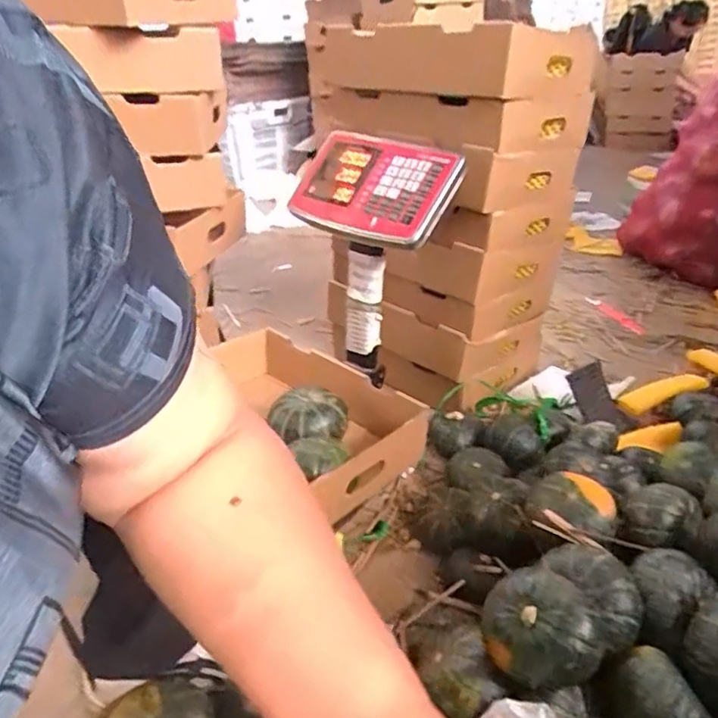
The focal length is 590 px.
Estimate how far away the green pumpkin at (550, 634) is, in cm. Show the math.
Edge pixels: (480, 626), (601, 626)
Real span ≈ 10.2 cm
Span in the image = 601 - 480 = 121 px
Depth = focal length × real span / span in the image = 590 × 10.2 / 121 = 49.7 cm
